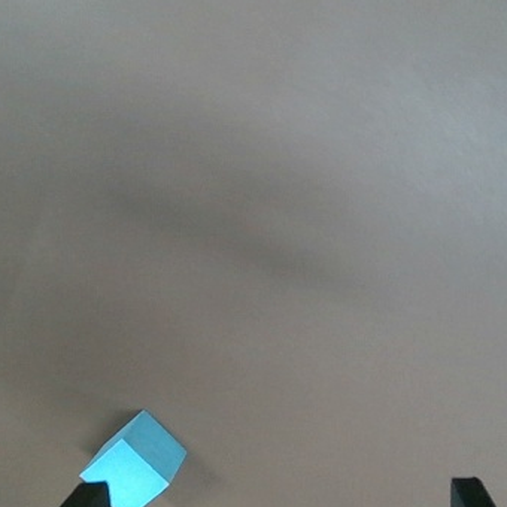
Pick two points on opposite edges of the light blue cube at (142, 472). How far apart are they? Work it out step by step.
Real size ≈ 6.6 cm
Edge pixels: (109, 440), (161, 491)
Size in pixels = √((161 − 109)² + (491 − 440)²) = 73 px
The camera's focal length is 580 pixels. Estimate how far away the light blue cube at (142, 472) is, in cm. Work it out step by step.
Depth = focal length × real size ÷ size in pixels = 580 × 6.6 ÷ 73 = 52.4 cm
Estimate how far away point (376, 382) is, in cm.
54.1
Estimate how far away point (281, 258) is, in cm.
52.1
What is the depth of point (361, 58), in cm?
47.9
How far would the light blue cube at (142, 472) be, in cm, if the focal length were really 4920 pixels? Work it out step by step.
Depth = focal length × real size ÷ size in pixels = 4920 × 6.6 ÷ 73 = 444.8 cm
